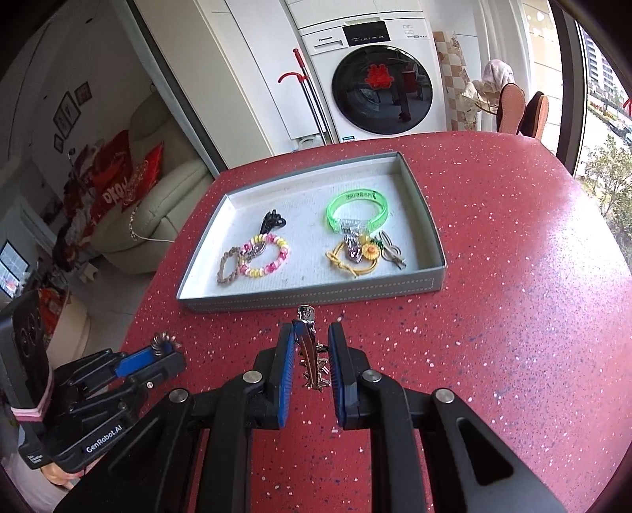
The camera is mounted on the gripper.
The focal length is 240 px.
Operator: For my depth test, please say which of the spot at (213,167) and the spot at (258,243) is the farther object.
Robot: spot at (213,167)
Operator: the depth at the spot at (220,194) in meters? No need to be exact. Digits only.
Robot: 0.49
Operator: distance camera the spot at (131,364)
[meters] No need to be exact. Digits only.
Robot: 0.15
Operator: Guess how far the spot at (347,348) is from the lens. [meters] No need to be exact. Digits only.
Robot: 0.10
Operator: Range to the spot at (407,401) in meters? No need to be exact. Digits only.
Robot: 0.07
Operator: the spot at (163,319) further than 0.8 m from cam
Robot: no
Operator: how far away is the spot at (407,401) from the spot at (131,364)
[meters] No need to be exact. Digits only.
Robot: 0.20
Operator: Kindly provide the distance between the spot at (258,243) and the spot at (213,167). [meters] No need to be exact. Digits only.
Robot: 1.04
